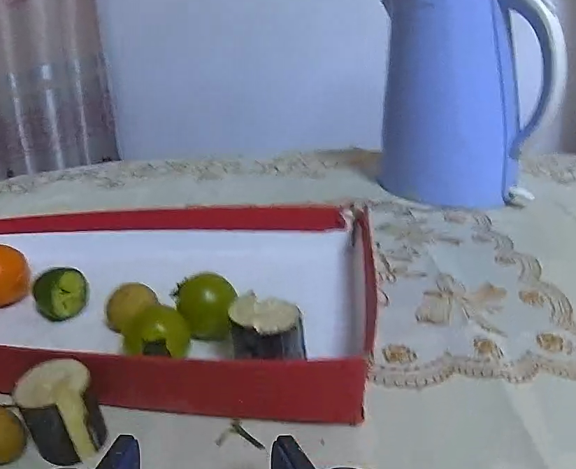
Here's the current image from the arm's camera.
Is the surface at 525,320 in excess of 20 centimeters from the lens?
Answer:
Yes
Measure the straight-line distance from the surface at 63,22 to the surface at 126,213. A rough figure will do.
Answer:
~114 centimeters
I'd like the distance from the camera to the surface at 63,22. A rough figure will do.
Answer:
~126 centimeters
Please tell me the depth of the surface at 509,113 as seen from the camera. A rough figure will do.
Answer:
~48 centimeters
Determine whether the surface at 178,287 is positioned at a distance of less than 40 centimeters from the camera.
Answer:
Yes
